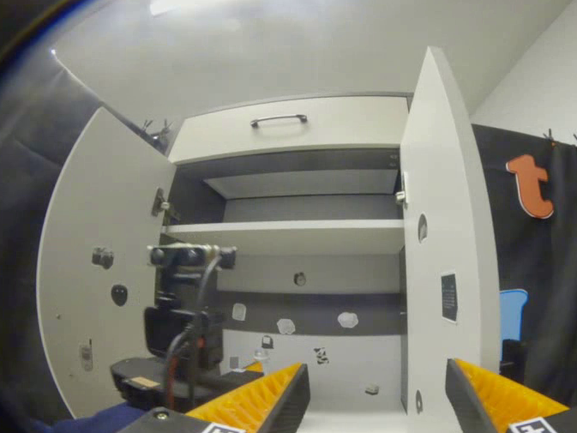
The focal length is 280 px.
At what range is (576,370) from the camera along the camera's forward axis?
1.176 ft

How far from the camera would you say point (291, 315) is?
0.668 m

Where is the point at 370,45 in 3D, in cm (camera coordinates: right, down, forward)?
(39.1, -123.9, 137.1)

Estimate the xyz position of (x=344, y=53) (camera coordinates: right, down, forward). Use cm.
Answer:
(24.8, -120.3, 146.9)

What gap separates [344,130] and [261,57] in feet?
5.015

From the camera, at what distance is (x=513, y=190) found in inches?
25.02

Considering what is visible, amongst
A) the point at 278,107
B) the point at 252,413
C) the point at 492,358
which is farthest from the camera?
the point at 278,107

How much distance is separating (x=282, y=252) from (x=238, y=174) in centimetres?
23.5

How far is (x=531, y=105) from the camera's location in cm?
94.2

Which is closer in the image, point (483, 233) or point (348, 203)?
point (483, 233)

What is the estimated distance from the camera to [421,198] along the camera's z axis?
0.275m

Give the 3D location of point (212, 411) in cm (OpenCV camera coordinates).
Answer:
(-4.0, 8.6, 8.5)

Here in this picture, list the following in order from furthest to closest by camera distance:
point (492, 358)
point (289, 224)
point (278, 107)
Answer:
point (278, 107)
point (289, 224)
point (492, 358)

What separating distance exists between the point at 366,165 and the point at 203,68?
178.6 cm

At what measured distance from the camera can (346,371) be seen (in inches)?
22.78

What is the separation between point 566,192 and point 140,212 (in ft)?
3.826

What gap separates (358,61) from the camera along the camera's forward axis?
4.970ft

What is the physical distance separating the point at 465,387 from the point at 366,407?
64.5 centimetres

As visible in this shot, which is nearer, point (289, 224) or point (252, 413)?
point (252, 413)

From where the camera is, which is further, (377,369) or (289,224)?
(377,369)

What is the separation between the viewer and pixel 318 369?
59.9 cm

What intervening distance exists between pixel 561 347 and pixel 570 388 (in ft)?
0.750

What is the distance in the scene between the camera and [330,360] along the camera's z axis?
1.973 ft
